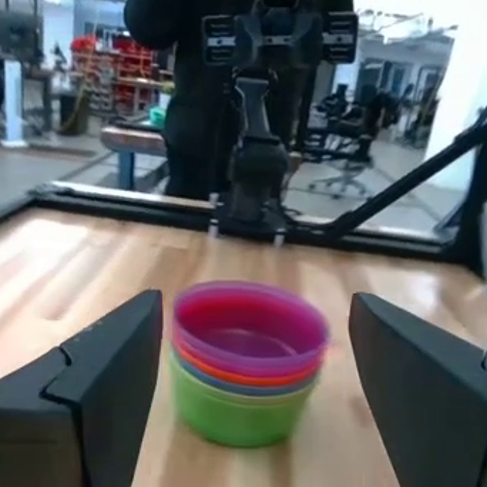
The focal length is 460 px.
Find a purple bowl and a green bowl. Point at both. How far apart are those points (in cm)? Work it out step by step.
Purple bowl: pixel (245, 325), depth ≈ 39.7 cm
Green bowl: pixel (242, 422), depth ≈ 31.8 cm
Gap across the image ≈ 5.2 cm
Depth gap = 39.7 - 31.8 = 7.9 cm
Total distance = sqrt(gap across the image^2 + depth gap^2) = sqrt(5.2^2 + 7.9^2) = 9.5 cm
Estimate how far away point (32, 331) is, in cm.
43.6
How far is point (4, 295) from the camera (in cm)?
49.4
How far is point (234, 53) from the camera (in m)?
0.602
